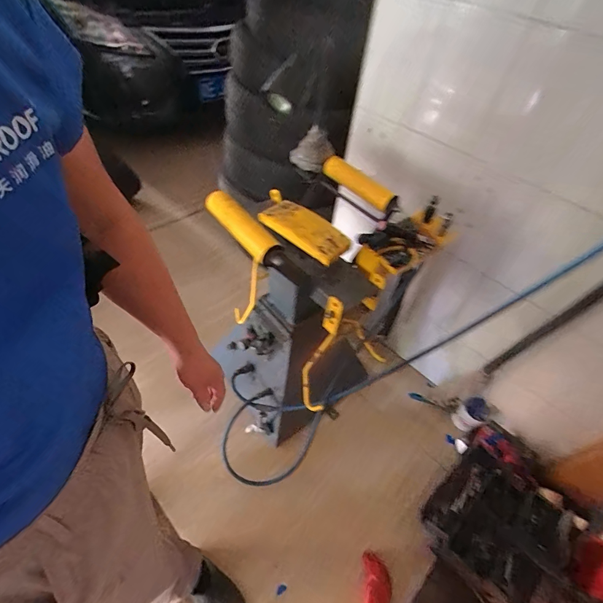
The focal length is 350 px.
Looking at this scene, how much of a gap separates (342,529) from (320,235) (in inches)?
37.75

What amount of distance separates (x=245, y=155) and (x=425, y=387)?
1160 mm

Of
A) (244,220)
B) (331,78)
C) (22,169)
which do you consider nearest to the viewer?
(22,169)

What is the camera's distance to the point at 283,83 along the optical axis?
0.894 meters

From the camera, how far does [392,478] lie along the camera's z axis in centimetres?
125.6

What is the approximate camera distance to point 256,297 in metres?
1.198

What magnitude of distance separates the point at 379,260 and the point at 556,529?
91.3 centimetres

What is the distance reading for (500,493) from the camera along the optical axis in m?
1.123

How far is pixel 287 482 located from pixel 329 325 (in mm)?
690

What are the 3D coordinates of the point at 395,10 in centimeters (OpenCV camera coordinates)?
(20.8, -64.3, 77.8)

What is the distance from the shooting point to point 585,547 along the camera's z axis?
91.2cm

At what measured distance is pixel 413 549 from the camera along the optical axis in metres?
1.095

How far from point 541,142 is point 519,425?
93.3cm

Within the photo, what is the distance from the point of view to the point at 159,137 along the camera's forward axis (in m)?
2.299

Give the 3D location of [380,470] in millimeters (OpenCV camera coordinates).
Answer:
(287, 613, 1282)

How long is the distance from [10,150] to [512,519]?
4.527ft

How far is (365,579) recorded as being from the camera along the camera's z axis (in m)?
1.010

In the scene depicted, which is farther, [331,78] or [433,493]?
[433,493]

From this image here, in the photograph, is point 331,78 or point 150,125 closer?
point 331,78

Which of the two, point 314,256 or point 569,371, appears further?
point 569,371

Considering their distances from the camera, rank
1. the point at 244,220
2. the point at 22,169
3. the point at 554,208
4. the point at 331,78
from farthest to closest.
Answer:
1. the point at 331,78
2. the point at 554,208
3. the point at 244,220
4. the point at 22,169

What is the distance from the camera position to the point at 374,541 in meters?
1.127

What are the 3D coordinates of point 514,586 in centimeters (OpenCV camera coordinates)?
(56.2, 75.1, 92.7)
